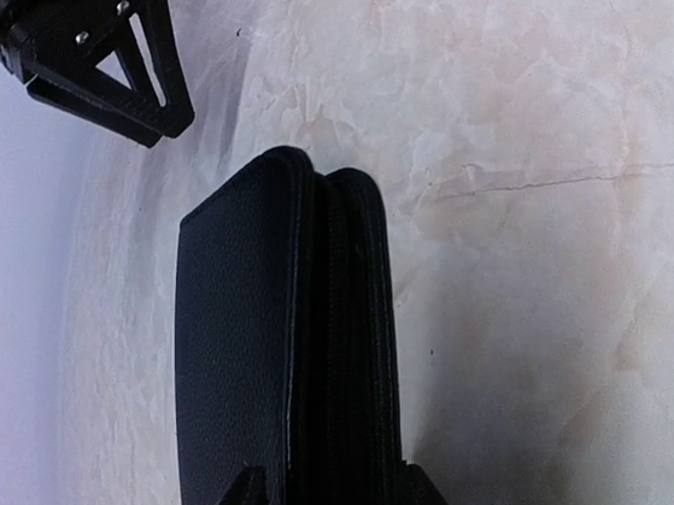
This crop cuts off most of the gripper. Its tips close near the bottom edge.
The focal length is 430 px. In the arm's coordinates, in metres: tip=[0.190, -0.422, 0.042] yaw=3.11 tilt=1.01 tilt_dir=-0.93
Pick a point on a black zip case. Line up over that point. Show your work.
Black zip case: pixel (257, 368)
Going straight down, the gripper lands at: (366, 474)
Error right in the picture ~ -0.029 m
Error up in the picture ~ 0.030 m
Picture right, in the arm's axes = (cos(yaw), sin(yaw)) = (cos(3.11), sin(3.11)) = (-1.000, 0.032)
Picture up, in the arm's axes = (-sin(yaw), cos(yaw)) = (-0.032, -1.000)
Move = error right * picture right + error up * picture up = -0.029 * (-1.000, 0.032) + 0.030 * (-0.032, -1.000) = (0.028, -0.031) m
Goal = tip + move = (0.190, -0.422) + (0.028, -0.031) = (0.218, -0.453) m
Distance to move = sqrt(0.028**2 + (-0.031)**2) = 0.042 m
Already lined up (within 0.02 m)? 0.042 >= 0.02, so no
